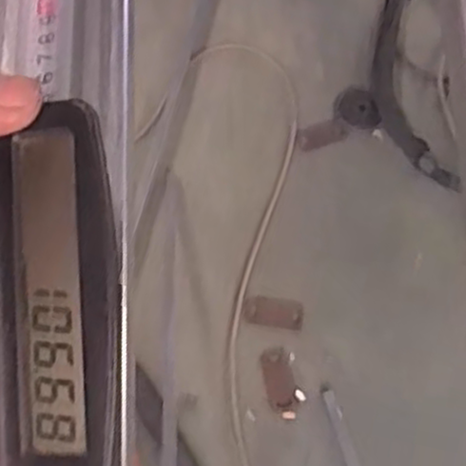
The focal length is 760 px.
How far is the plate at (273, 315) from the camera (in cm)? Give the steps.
Opposite edges: (243, 307), (303, 317)
Physical size ~ 9.7 cm
Apparent size = sqrt((303 - 243)**2 + (317 - 307)**2) = 61 px
Depth = focal length * physical size / apparent size = 760 * 9.7 / 61 = 120.9 cm
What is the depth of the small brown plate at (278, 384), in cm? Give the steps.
Opposite edges: (271, 348), (286, 410)
Physical size ~ 9.8 cm
Apparent size = sqrt((286 - 271)**2 + (410 - 348)**2) = 64 px
Depth = focal length * physical size / apparent size = 760 * 9.8 / 64 = 116.4 cm
